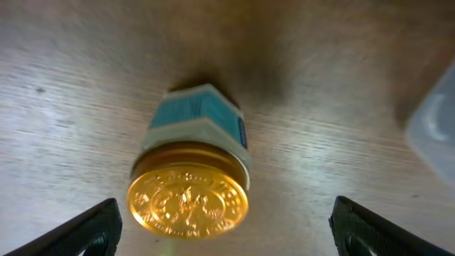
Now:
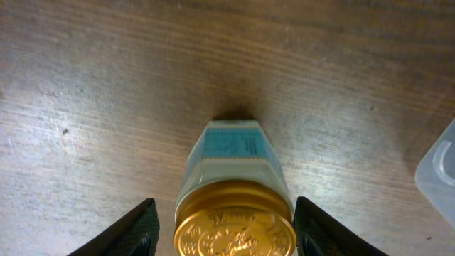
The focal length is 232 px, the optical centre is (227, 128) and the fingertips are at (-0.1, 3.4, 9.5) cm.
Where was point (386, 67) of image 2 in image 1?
[380, 11]
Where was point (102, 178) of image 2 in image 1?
[85, 142]
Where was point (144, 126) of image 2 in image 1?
[125, 83]
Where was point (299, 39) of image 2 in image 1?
out of view
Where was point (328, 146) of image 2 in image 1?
[319, 101]
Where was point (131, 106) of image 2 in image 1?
[108, 59]
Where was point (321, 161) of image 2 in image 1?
[312, 118]
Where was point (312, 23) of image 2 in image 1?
out of view
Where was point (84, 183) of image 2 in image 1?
[67, 147]
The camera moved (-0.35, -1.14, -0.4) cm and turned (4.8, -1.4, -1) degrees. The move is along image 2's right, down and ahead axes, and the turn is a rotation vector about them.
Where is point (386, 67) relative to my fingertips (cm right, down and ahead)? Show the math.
Match in image 1: (380, 11)
Lens distortion: small
Corrected for the turn = (380, 11) rotated by (-4.8, 1.4, 1) degrees = (384, 35)
Shift in y = 35 - 67 = -32 px
Pixels from centre = 35 - 128 = -93 px
Depth = (focal length · move down - pixels from centre · move ahead) / shift = (232 · (-1.14) - (-93) · (-0.4)) / (-32) = (-264.48 - 37.2) / (-32) = -301.68 / (-32) = 9.4 cm
Right of the camera = (x - centre x) · depth / focal length = (386 - 227) · 9.4 / 232 = 6.4 cm
Down from the camera = (y - centre y) · depth / focal length = (67 - 128) · 9.4 / 232 = -2.5 cm
From the fingertips = (right, down, depth) - fingertips = (6.4, -2.5, 9.4) - (-0.1, 3.4, 9.5) = (6.5, -5.9, -0.1) cm
Between the fingers? no
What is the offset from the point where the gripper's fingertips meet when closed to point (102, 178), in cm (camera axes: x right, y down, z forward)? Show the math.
Match in image 1: (85, 142)
Lens distortion: small
Corrected for the turn = (85, 142) rotated by (-4.8, 1.4, 1) degrees = (91, 159)
Shift in y = 159 - 178 = -19 px
Pixels from centre = 159 - 128 = 31 px
Depth = (focal length · move down - pixels from centre · move ahead) / shift = (232 · (-1.14) - 31 · (-0.4)) / (-19) = (-264.48 - (-12.4)) / (-19) = -252.08 / (-19) = 13.3 cm
Right of the camera = (x - centre x) · depth / focal length = (102 - 227) · 13.3 / 232 = -7.2 cm
Down from the camera = (y - centre y) · depth / focal length = (178 - 128) · 13.3 / 232 = 2.9 cm
From the fingertips = (right, down, depth) - fingertips = (-7.2, 2.9, 13.3) - (-0.1, 3.4, 9.5) = (-7.1, -0.5, 3.8) cm
Between the fingers? no
